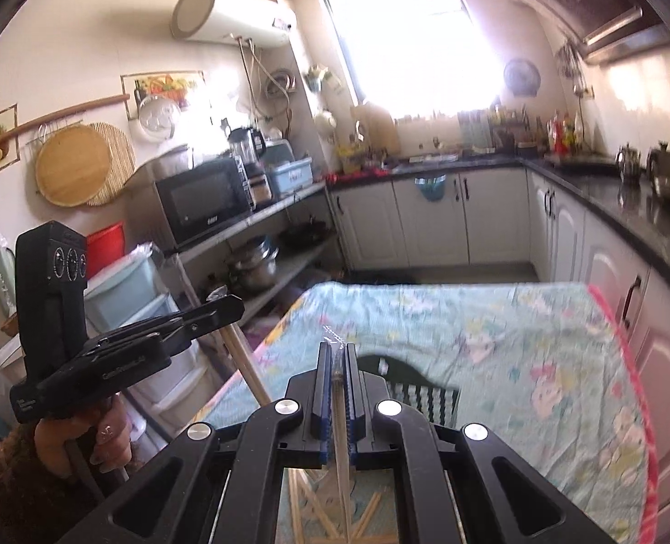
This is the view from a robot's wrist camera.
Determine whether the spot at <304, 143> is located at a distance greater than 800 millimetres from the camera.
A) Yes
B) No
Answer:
A
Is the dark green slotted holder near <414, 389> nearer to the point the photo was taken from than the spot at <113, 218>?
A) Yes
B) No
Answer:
A
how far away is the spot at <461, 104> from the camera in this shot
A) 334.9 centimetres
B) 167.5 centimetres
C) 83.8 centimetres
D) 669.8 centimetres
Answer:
B
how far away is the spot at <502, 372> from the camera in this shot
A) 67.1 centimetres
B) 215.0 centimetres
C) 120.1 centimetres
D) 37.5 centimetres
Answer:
D
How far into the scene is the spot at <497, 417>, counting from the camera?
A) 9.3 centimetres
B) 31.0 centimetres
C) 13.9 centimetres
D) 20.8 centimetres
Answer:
B
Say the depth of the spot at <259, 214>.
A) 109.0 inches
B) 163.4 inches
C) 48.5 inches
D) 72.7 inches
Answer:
C
